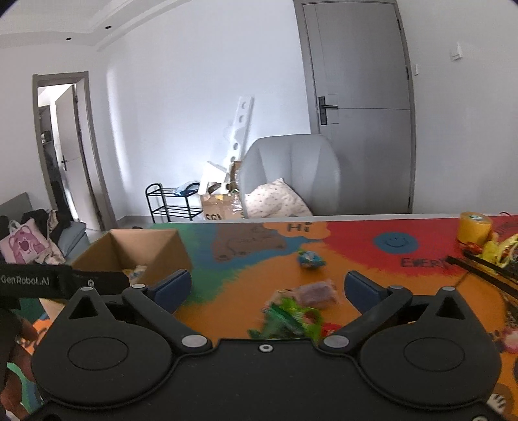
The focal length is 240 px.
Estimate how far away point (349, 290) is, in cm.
11.4
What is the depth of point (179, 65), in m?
1.882
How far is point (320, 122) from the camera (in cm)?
181.6
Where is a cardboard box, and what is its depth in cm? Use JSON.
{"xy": [155, 256], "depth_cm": 29.2}
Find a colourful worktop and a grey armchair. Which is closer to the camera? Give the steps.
Colourful worktop: pixel (356, 259), depth ≈ 40.6 cm
Grey armchair: pixel (291, 168), depth ≈ 113.8 cm
Depths: 40.6 < 113.8
Closer: colourful worktop
